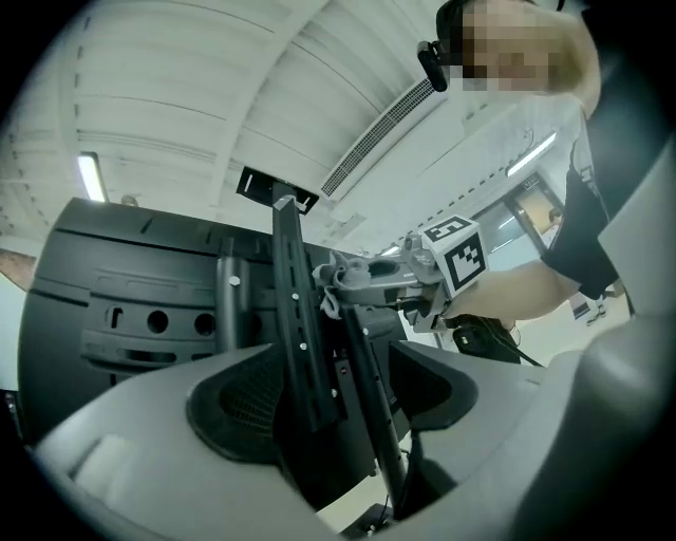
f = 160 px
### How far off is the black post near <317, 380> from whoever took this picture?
235 millimetres

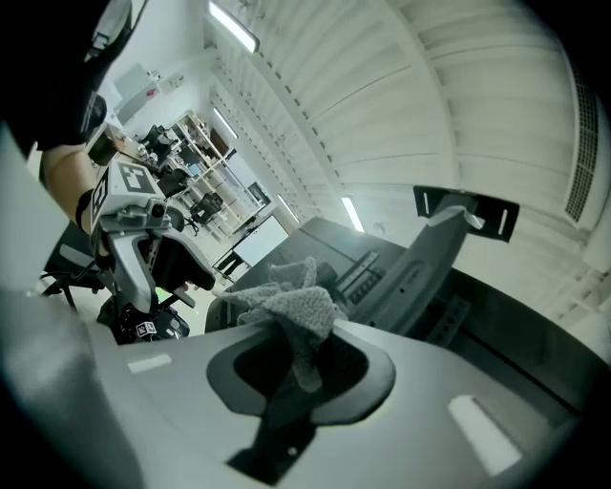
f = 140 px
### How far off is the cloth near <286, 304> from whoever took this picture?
83 millimetres

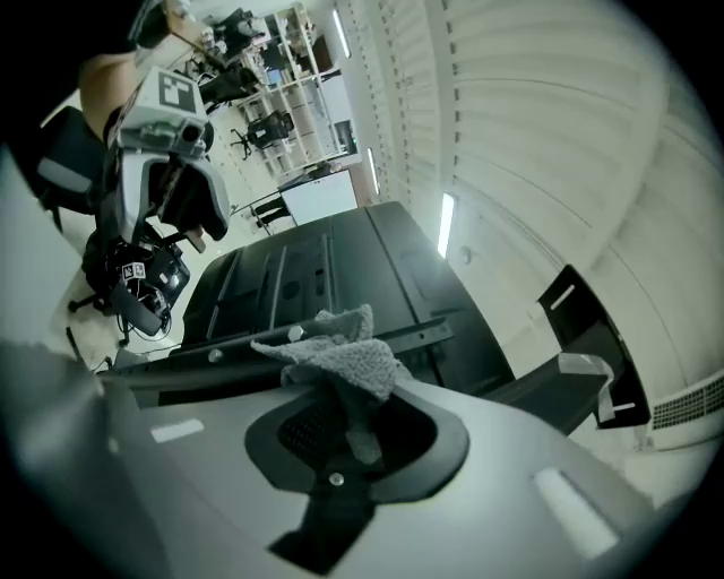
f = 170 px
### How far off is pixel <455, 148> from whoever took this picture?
1470 millimetres

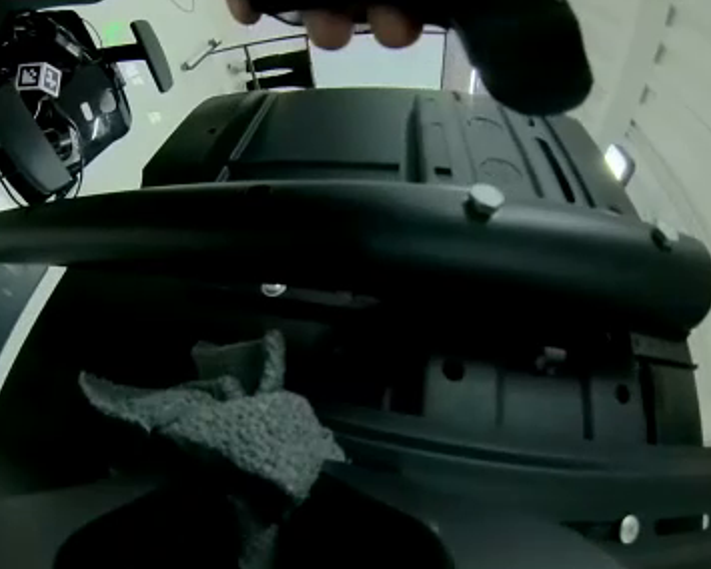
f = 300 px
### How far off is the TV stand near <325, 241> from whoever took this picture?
125 millimetres

